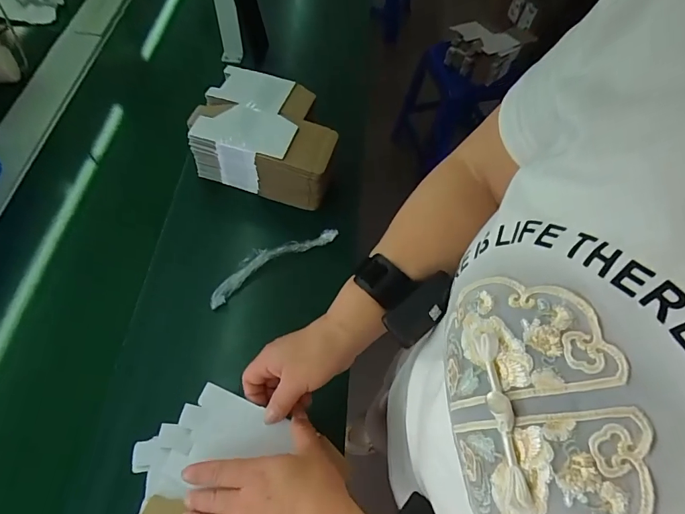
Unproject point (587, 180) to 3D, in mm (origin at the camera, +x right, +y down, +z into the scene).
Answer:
(112, -35, 191)

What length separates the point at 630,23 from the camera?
19.1cm

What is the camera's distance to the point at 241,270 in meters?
0.600

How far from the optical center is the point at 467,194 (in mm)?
370

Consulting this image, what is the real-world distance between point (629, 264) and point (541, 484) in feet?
0.327

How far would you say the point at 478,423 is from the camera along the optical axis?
0.216 meters

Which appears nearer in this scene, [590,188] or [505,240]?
[590,188]

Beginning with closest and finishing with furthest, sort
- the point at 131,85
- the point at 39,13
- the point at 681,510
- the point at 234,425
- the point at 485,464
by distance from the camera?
the point at 681,510 < the point at 485,464 < the point at 234,425 < the point at 39,13 < the point at 131,85

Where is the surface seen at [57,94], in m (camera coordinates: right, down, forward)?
(-0.699, -0.399, 1.030)

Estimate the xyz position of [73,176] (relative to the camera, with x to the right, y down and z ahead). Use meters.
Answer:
(-0.815, -0.243, 1.272)

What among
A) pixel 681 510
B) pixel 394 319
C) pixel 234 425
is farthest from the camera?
pixel 234 425

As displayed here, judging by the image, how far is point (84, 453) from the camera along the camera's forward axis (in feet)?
1.508

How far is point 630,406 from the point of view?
6.65 inches

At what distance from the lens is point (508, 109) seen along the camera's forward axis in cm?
29.7

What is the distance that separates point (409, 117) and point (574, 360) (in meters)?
1.706

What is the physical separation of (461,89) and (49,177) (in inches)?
51.37

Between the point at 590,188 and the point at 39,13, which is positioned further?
the point at 39,13

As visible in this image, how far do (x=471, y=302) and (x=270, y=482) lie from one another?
216 millimetres

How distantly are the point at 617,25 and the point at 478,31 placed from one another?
1.283 m

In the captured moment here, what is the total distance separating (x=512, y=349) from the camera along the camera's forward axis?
208mm

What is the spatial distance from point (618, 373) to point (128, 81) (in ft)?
4.795

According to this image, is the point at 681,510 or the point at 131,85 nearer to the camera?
the point at 681,510

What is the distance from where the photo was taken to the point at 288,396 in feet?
1.252
